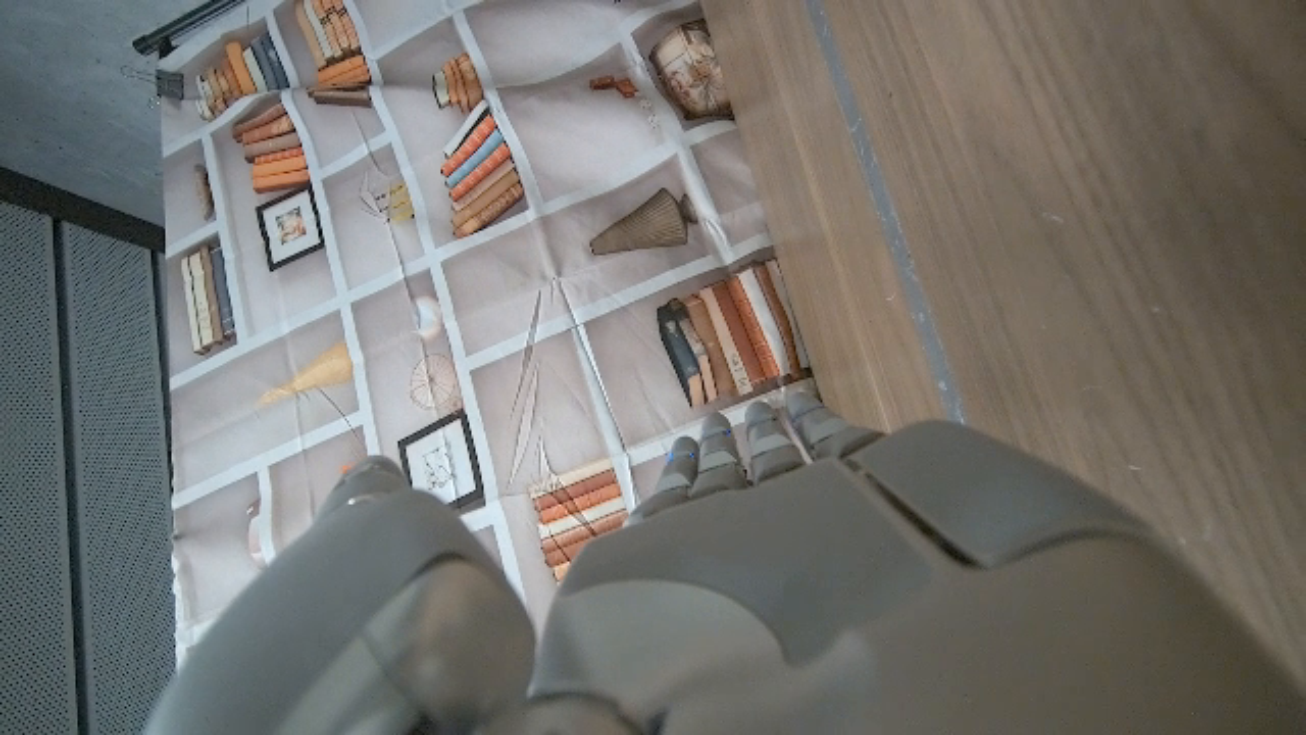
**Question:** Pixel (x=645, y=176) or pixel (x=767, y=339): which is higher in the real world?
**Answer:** pixel (x=645, y=176)

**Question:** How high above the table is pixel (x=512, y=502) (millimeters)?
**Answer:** 372 millimetres

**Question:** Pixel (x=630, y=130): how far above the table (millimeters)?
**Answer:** 131 millimetres

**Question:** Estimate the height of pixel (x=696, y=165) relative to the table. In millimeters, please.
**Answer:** 62 millimetres

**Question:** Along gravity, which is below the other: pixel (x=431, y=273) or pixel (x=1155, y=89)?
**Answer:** pixel (x=1155, y=89)

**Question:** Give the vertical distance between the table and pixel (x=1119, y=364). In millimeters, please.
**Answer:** 0 millimetres

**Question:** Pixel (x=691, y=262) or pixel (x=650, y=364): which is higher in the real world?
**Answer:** pixel (x=650, y=364)

